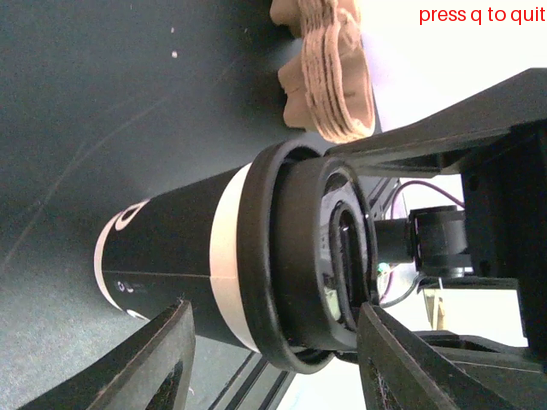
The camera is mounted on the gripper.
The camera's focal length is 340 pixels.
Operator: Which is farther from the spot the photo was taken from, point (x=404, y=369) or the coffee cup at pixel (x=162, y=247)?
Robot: coffee cup at pixel (x=162, y=247)
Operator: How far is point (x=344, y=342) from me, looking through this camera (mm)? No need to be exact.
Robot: 107
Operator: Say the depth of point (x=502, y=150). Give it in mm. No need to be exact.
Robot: 136
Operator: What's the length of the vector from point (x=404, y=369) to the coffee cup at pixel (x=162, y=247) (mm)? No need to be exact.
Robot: 92
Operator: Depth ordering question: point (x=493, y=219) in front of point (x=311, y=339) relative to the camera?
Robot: no
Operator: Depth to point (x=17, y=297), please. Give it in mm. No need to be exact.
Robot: 138
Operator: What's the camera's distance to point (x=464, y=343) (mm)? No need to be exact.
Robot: 137
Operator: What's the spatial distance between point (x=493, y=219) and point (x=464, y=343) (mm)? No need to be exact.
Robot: 55
